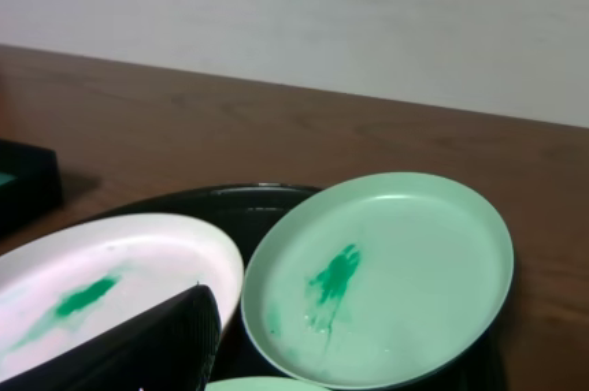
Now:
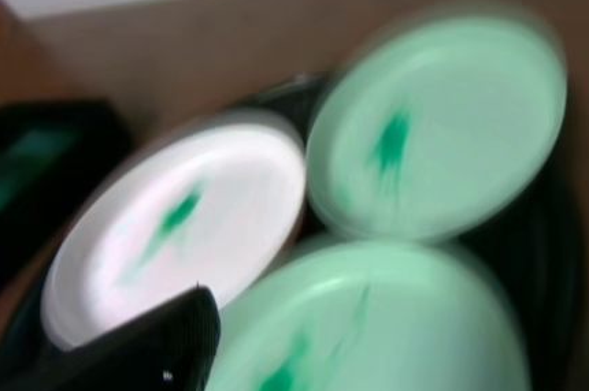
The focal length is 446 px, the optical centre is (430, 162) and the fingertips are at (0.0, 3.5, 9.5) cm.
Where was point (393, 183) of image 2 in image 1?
[329, 318]
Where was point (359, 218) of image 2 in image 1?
[284, 347]
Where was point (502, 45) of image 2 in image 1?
[462, 209]
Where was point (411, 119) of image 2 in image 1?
[362, 255]
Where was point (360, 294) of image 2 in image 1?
out of view
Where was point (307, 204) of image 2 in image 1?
[233, 318]
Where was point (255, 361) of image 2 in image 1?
out of view
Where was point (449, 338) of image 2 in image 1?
out of view
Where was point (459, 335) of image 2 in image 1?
out of view
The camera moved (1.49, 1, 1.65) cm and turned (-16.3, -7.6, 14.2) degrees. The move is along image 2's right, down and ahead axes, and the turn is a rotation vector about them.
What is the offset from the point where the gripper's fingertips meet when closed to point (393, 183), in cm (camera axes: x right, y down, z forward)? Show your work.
In image 1: (329, 318)
Lens distortion: small
With the camera's turn undone = (329, 318) rotated by (16.3, 7.6, -14.2) degrees = (417, 196)
Shift in x = 417 - 393 = 24 px
Pixels from centre = 417 - 430 = -13 px
Depth = (focal length × move right - pixels from centre × move ahead) / shift = (446 × 1.49 - (-13) × 1.65) / 24 = (664.54 - (-21.45)) / 24 = 685.99 / 24 = 28.6 cm
Right of the camera = (x - centre x) × depth / focal length = (393 - 430) × 28.6 / 446 = -2.4 cm
Down from the camera = (y - centre y) × depth / focal length = (183 - 162) × 28.6 / 446 = 1.3 cm
From the fingertips = (right, down, depth) - fingertips = (-2.4, 1.3, 28.6) - (0.0, 3.5, 9.5) = (-2.4, -2.2, 19.1) cm
Between the fingers? no
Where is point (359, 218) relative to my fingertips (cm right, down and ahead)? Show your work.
In image 1: (284, 347)
Lens distortion: small
With the camera's turn undone = (284, 347) rotated by (16.3, 7.6, -14.2) degrees = (385, 228)
Shift in x = 385 - 359 = 26 px
Pixels from centre = 385 - 430 = -45 px
Depth = (focal length × move right - pixels from centre × move ahead) / shift = (446 × 1.49 - (-45) × 1.65) / 26 = (664.54 - (-74.25)) / 26 = 738.79 / 26 = 28.4 cm
Right of the camera = (x - centre x) × depth / focal length = (359 - 430) × 28.4 / 446 = -4.5 cm
Down from the camera = (y - centre y) × depth / focal length = (218 - 162) × 28.4 / 446 = 3.6 cm
From the fingertips = (right, down, depth) - fingertips = (-4.5, 3.6, 28.4) - (0.0, 3.5, 9.5) = (-4.5, 0.1, 18.9) cm
Between the fingers? no
